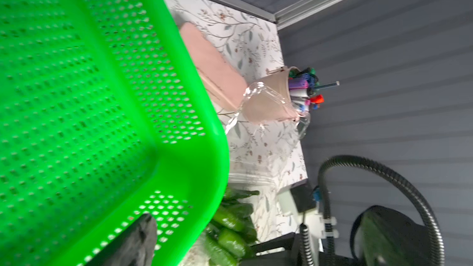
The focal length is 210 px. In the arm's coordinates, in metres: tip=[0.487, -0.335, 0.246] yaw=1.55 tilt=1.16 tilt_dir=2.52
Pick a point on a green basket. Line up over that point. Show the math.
Green basket: pixel (89, 140)
Spot straight below the gripper: (87, 207)
Gap right in the image ≈ -0.015 m
Gap up in the image ≈ 0.062 m
Image right, in the arm's axes = (cos(yaw), sin(yaw)) = (cos(1.55), sin(1.55)) = (0.021, 1.000)
Image up, in the arm's axes = (-sin(yaw), cos(yaw)) = (-1.000, 0.021)
Move = gap right × image right + gap up × image up = -0.015 × (0.021, 1.000) + 0.062 × (-1.000, 0.021) = (-0.062, -0.014) m
New position = tip + move = (0.487, -0.335) + (-0.062, -0.014) = (0.425, -0.349) m
Distance to move = √((-0.062)² + (-0.014)²) = 0.064 m
Lined up to begin with (within 0.02 m)? 0.064 ≥ 0.02, so no
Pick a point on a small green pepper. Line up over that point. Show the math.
Small green pepper: pixel (217, 254)
Spot straight below the gripper: (87, 207)
Gap right in the image ≈ 0.181 m
Gap up in the image ≈ -0.066 m
Image right, in the arm's axes = (cos(yaw), sin(yaw)) = (cos(1.55), sin(1.55)) = (0.021, 1.000)
Image up, in the arm's axes = (-sin(yaw), cos(yaw)) = (-1.000, 0.021)
Move = gap right × image right + gap up × image up = 0.181 × (0.021, 1.000) + (-0.066) × (-1.000, 0.021) = (0.070, 0.180) m
New position = tip + move = (0.487, -0.335) + (0.070, 0.180) = (0.557, -0.155) m
Distance to move = √(0.070² + 0.180²) = 0.193 m
Lined up to begin with (within 0.02 m)? 0.193 ≥ 0.02, so no
